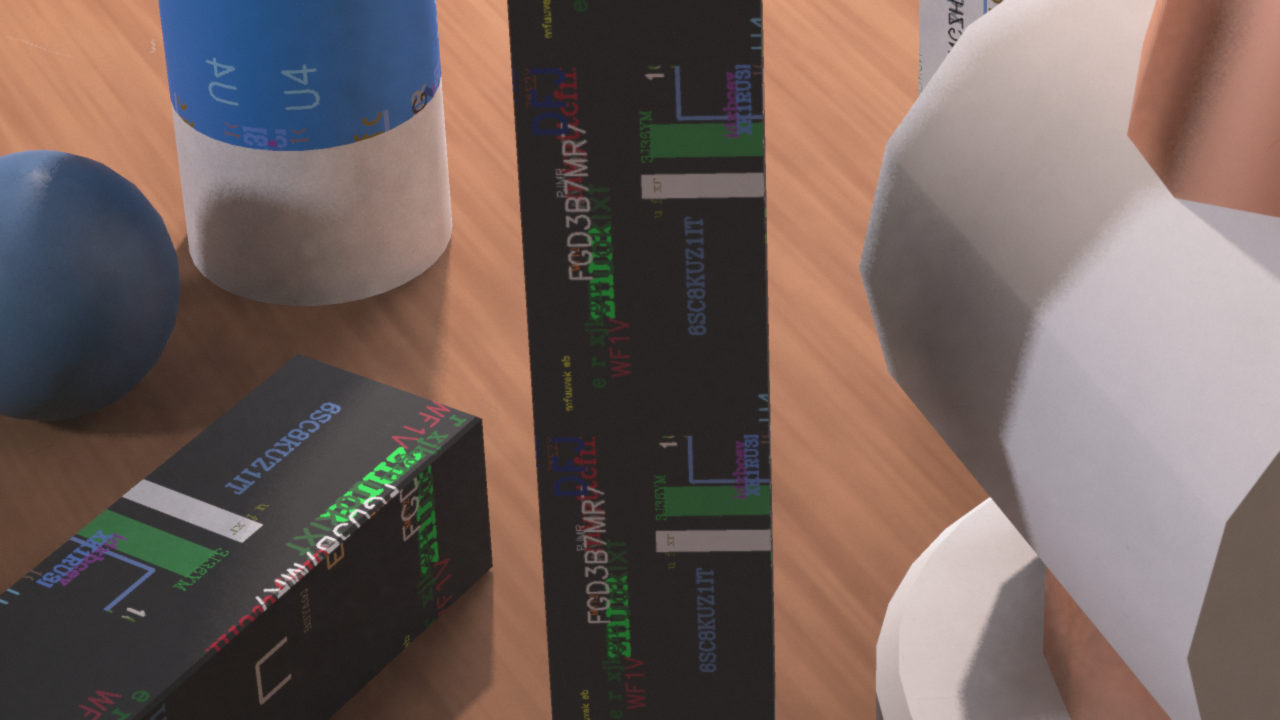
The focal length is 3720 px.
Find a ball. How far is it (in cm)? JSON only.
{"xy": [78, 285], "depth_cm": 75.5}
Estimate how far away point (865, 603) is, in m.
0.729
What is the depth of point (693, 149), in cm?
57.1
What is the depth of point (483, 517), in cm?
73.3
